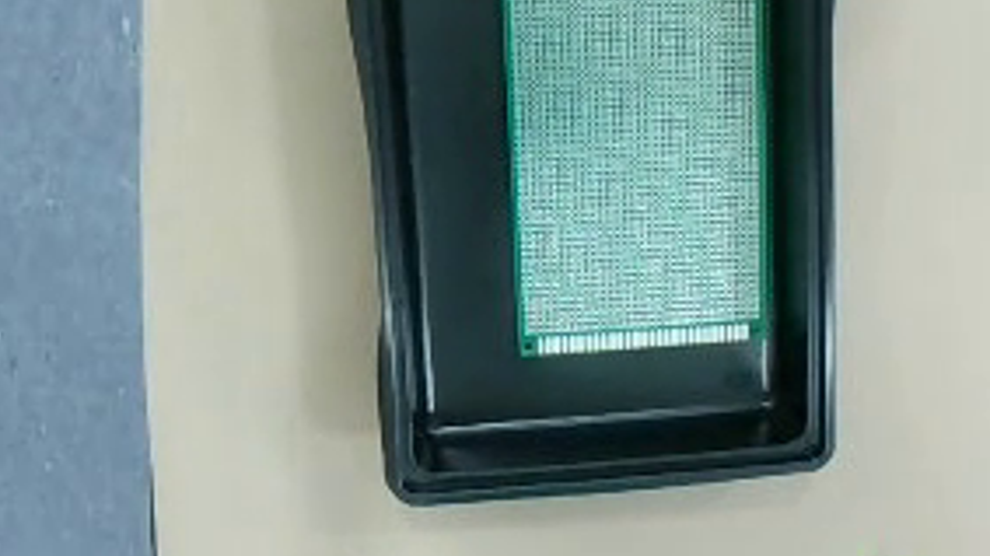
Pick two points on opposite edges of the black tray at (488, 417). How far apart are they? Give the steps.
Real size ≈ 13.1 cm
Opposite edges: (376, 183), (829, 155)
Size in the image = √((829 − 376)² + (183 − 155)²) = 454 px
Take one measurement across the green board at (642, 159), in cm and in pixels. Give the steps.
Real size ≈ 7.9 cm
Opposite edges: (513, 164), (764, 155)
Size in the image = √((764 − 513)² + (164 − 155)²) = 251 px
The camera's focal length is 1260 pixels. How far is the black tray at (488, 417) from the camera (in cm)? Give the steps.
Distance from the camera = focal length × real size / size in the image = 1260 × 13.1 / 454 = 36.4 cm
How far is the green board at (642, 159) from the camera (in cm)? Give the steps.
Distance from the camera = focal length × real size / size in the image = 1260 × 7.9 / 251 = 39.7 cm
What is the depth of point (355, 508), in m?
0.41
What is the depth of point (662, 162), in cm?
38.8
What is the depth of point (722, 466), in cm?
38.3
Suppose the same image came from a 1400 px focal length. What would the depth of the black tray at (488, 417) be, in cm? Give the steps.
Distance from the camera = focal length × real size / size in the image = 1400 × 13.1 / 454 = 40.4 cm
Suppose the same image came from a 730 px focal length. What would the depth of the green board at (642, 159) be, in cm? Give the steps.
Distance from the camera = focal length × real size / size in the image = 730 × 7.9 / 251 = 23.0 cm
